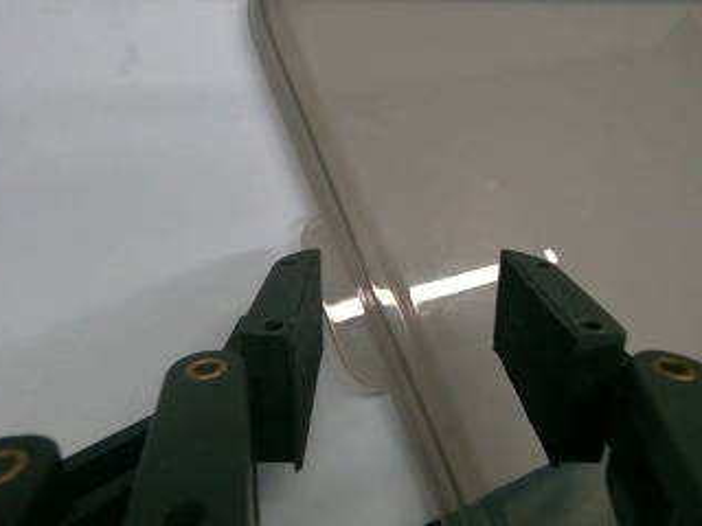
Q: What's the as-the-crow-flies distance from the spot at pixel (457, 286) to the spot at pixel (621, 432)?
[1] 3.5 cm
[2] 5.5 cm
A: 2
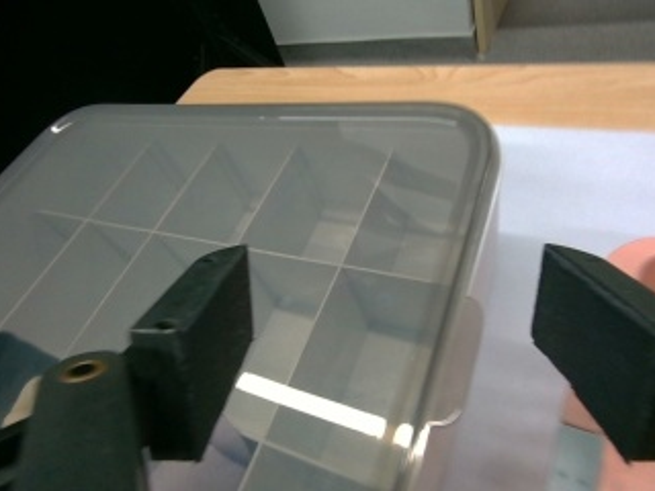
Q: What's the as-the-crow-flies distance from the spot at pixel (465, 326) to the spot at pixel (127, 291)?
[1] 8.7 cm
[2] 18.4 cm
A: 2
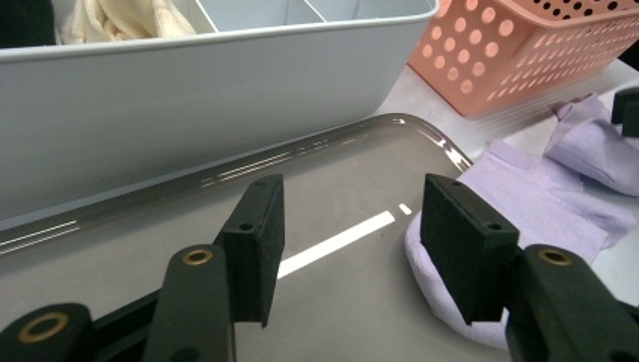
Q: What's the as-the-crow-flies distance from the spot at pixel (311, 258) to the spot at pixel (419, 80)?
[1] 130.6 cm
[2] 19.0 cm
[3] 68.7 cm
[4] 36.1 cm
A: 2
